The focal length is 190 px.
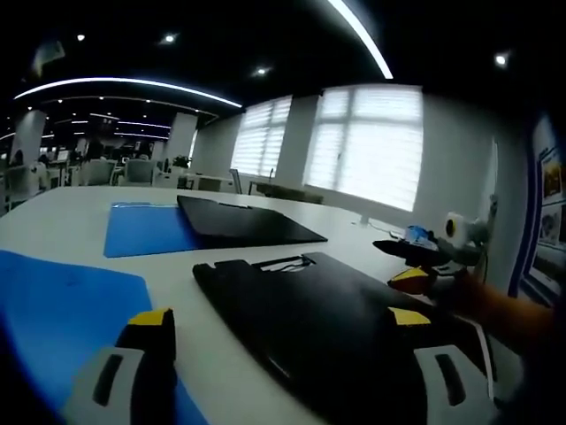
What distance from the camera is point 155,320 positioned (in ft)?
0.227

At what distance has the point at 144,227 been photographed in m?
0.254

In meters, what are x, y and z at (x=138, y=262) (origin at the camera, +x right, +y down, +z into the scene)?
(-0.170, 0.044, 0.173)

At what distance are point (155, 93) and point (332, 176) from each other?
4858 mm

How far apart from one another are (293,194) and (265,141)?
162.9 centimetres

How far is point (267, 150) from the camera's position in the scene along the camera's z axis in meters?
3.539

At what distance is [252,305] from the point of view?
0.142m

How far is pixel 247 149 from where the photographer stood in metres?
4.039

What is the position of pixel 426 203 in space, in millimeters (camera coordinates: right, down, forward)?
(1680, -253, 1657)

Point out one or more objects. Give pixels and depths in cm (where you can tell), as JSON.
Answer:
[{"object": "black clipboard folder", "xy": [318, 305], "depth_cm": 15.6}, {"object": "white table", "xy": [80, 208]}]

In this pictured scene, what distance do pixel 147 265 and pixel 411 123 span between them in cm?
268.7

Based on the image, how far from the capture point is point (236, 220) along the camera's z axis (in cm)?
37.7

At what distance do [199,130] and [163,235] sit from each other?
7411 mm

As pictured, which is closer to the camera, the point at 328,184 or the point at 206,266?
the point at 206,266

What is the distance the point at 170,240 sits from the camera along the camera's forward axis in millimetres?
248

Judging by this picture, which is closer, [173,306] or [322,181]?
[173,306]

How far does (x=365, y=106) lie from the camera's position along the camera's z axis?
2.074 m

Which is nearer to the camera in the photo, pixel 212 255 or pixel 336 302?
pixel 336 302
